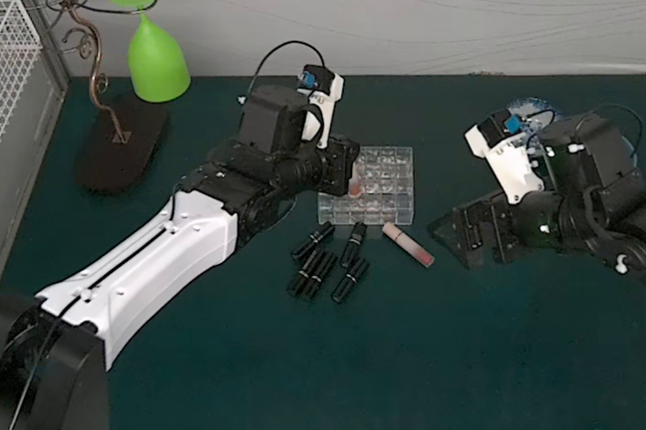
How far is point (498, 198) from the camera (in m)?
0.662
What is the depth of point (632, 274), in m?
0.535
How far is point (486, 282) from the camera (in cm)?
96.9
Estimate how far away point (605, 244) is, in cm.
55.1
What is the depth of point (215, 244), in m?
0.585
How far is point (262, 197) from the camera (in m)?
0.630
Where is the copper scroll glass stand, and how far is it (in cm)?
(119, 151), 111.4 cm
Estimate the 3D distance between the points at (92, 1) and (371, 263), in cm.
53.8
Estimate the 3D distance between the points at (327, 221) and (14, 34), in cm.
50.1
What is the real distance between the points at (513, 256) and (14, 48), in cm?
59.9
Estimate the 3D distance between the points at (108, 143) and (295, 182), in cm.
53.1
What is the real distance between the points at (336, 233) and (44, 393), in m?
0.604
